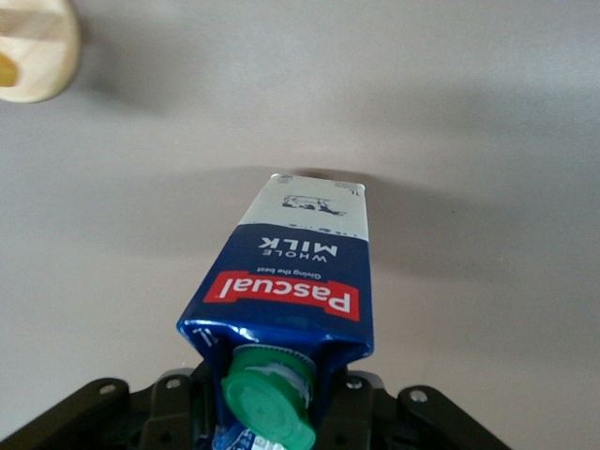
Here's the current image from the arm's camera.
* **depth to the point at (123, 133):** 34.7 cm
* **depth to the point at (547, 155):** 30.6 cm
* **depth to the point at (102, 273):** 40.9 cm
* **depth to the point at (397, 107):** 30.8 cm
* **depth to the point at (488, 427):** 41.8 cm
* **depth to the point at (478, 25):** 28.0 cm
